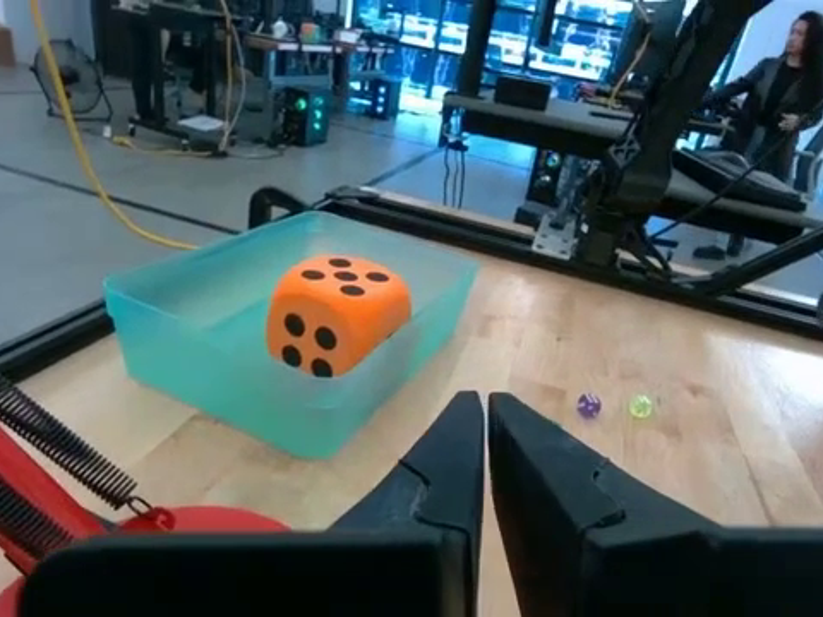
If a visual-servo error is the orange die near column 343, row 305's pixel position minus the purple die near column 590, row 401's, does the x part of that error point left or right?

left

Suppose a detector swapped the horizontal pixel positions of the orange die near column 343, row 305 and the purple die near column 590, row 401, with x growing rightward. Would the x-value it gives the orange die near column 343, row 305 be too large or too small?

too large

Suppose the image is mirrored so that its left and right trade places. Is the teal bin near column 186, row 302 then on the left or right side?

right

